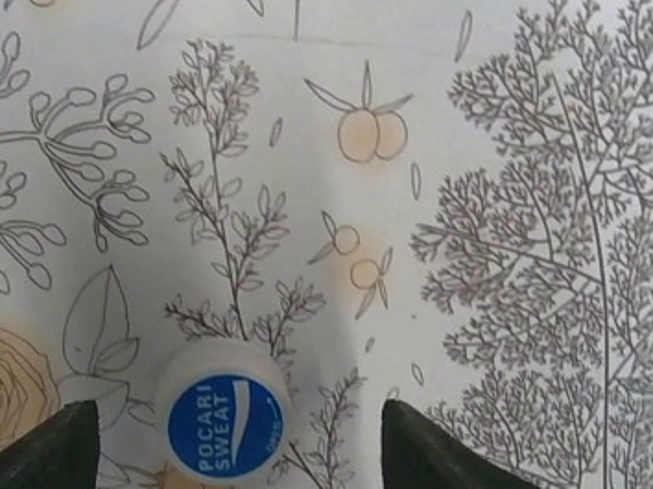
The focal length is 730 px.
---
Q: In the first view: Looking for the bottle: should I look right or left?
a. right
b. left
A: b
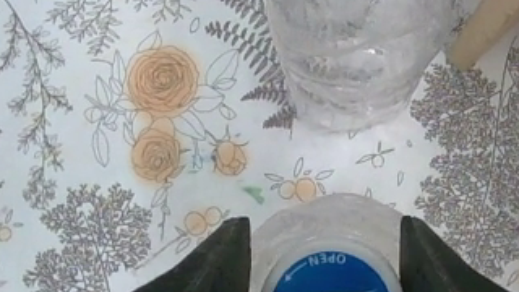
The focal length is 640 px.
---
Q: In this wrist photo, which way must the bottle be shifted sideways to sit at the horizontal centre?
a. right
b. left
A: b
